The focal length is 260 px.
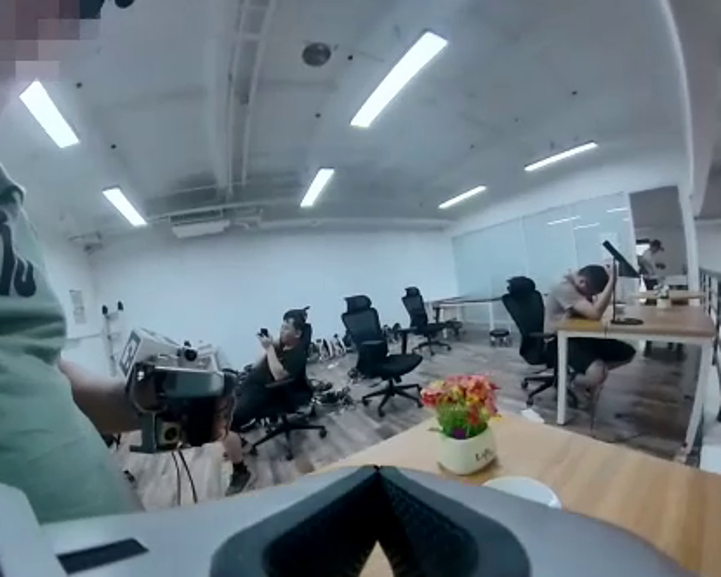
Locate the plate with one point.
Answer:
(525, 492)

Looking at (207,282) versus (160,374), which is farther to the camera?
(207,282)

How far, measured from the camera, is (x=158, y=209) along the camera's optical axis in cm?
385.7

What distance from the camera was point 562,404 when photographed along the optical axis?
139.5 cm

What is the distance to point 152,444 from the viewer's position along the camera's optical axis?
23.4cm

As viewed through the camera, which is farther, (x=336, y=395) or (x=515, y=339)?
(x=515, y=339)

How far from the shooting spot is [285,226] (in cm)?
524.3

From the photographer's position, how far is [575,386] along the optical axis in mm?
1545

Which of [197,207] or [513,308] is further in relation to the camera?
[197,207]

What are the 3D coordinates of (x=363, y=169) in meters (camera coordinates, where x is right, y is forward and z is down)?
(0.047, 5.040, -2.307)

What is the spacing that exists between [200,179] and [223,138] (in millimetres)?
1227

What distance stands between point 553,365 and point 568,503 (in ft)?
6.495

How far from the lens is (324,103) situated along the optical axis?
10.113 ft

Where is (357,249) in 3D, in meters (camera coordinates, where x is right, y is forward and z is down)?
(-0.078, 5.723, -0.843)

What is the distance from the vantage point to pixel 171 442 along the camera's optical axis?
0.810ft

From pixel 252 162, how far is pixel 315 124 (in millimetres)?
1239

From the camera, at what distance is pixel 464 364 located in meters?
3.275

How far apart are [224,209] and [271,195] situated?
2.928ft
